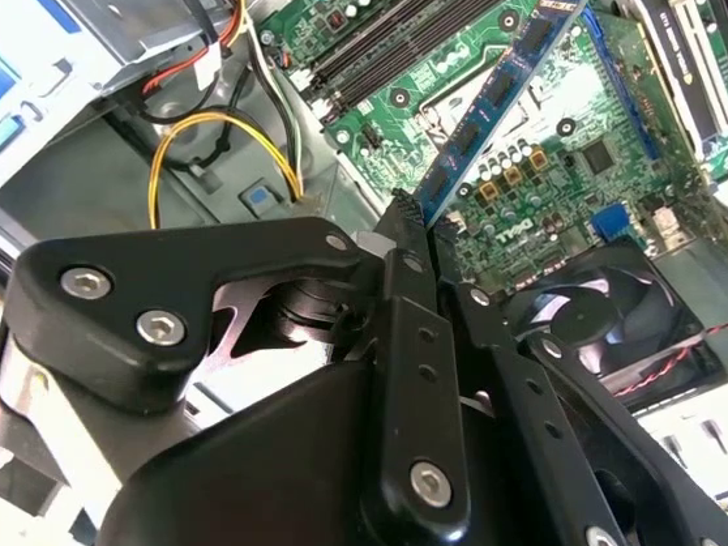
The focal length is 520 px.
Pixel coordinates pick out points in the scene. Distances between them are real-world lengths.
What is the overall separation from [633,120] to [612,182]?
0.142 feet

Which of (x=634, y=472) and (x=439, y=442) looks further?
(x=634, y=472)

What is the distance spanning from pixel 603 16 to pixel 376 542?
0.930ft

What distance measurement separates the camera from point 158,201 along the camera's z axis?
0.324 m

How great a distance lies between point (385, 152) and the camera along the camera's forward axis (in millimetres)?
333

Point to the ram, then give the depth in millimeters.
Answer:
(501, 88), 161 millimeters

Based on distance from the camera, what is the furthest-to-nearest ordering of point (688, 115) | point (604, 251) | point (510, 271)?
point (510, 271), point (604, 251), point (688, 115)

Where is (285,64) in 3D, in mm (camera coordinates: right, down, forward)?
(-45, -120, 296)

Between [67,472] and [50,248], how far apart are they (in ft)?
0.105

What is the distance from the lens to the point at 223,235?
9.8cm

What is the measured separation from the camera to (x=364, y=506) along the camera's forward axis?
0.063 metres

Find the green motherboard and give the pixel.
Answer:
[586, 153]

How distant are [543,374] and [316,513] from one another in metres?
0.054

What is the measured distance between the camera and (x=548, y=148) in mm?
326

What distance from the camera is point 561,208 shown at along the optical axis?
1.141 feet

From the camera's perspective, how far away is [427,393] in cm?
7.8

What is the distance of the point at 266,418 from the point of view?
2.79 inches

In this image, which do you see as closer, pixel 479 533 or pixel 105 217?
pixel 479 533

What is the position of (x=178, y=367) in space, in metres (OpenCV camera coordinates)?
(-0.025, 0.013, 0.070)
